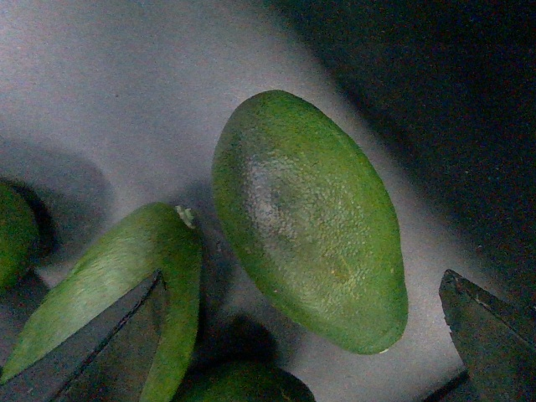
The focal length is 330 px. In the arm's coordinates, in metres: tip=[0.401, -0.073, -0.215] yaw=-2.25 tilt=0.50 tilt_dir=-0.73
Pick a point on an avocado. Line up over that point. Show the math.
Avocado: pixel (306, 209)
Spot straight below the gripper: (294, 279)
Error right in the image ≈ 0.002 m
Error up in the image ≈ 0.022 m
Image right, in the arm's axes = (cos(yaw), sin(yaw)) = (cos(-2.25), sin(-2.25)) = (-0.628, -0.778)
Image up, in the arm's axes = (-sin(yaw), cos(yaw)) = (0.778, -0.628)
Move = error right × image right + error up × image up = 0.002 × (-0.628, -0.778) + 0.022 × (0.778, -0.628) = (0.016, -0.015) m
Goal = tip + move = (0.401, -0.073) + (0.016, -0.015) = (0.417, -0.088) m
Distance to move = √(0.016² + (-0.015)²) = 0.022 m
Lined up to begin with (within 0.02 m)? 0.022 ≥ 0.02, so no
